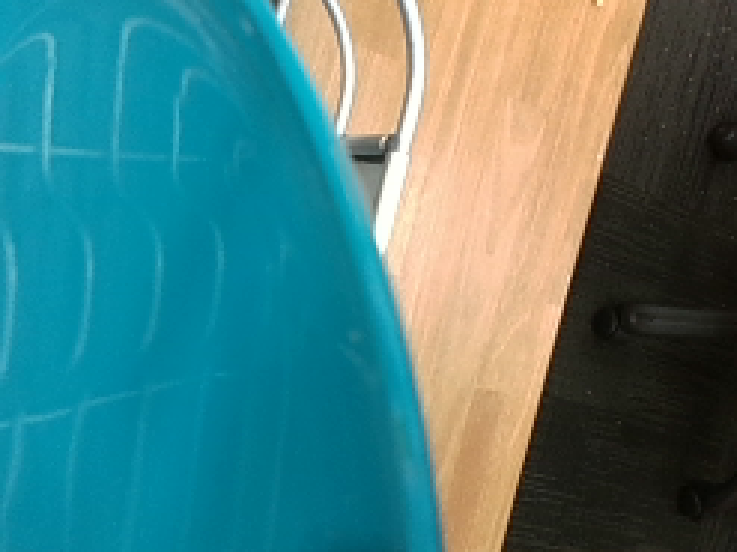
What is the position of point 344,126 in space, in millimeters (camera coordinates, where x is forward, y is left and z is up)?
(270, 7, 44)

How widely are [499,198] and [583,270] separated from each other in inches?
38.10

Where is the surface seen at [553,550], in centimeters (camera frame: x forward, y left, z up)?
(138.2, -27.5, -40.8)

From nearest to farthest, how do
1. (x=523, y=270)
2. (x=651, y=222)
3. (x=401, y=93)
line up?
(x=401, y=93), (x=523, y=270), (x=651, y=222)

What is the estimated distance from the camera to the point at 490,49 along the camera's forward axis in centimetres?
39.3

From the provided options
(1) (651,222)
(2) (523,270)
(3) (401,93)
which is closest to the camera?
(3) (401,93)

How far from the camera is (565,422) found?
136.8 centimetres

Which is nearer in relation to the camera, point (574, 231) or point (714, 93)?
point (574, 231)

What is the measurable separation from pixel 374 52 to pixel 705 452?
1.325 metres

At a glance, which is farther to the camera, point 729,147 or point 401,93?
point 729,147

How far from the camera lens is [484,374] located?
0.412 metres

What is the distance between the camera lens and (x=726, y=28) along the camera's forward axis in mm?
1412

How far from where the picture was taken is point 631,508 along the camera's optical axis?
1.450 m

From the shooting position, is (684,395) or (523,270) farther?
(684,395)

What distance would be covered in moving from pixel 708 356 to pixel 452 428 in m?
1.198

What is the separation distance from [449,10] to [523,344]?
0.501ft

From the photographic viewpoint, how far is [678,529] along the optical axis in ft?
4.938

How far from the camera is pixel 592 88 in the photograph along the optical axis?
1.383ft

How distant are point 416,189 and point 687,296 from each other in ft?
3.804

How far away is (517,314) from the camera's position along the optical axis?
0.417m

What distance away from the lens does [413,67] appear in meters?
0.242

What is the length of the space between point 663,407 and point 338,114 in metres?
1.303

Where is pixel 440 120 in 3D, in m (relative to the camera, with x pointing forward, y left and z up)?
(0.385, -0.030, 0.066)
